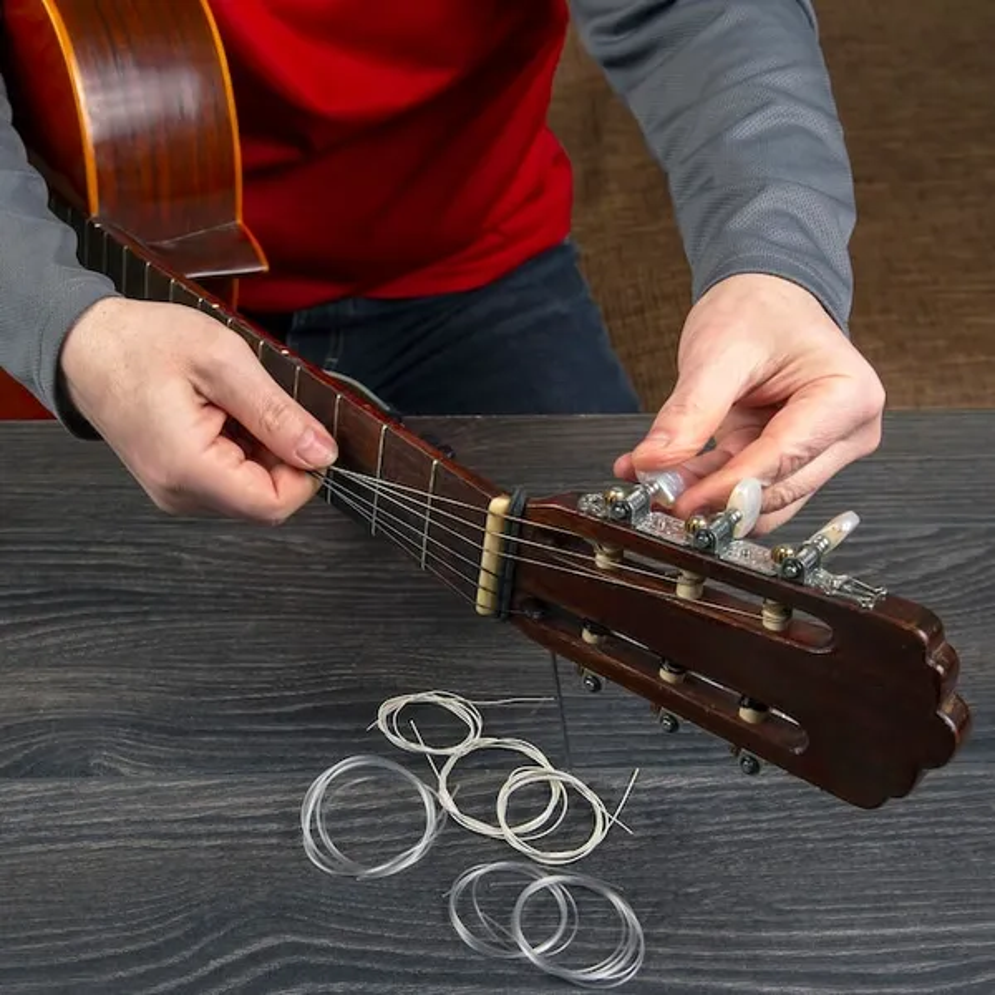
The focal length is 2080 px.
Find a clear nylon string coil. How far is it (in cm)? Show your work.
Pixel: (334, 853)
Opposite edges: (300, 828), (445, 815)
Apparent size = sqrt((445 - 300)**2 + (828 - 815)**2) = 146 px
True size ~ 6.5 cm
Depth = focal length * true size / apparent size = 2080 * 6.5 / 146 = 92.6 cm
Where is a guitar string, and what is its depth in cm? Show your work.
Pixel: (420, 536)
Opposite edges: (324, 486), (758, 619)
Apparent size = sqrt((758 - 324)**2 + (619 - 486)**2) = 454 px
True size ~ 20.7 cm
Depth = focal length * true size / apparent size = 2080 * 20.7 / 454 = 94.8 cm
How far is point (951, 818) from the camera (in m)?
0.952
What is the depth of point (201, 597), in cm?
106.3
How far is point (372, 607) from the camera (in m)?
1.058
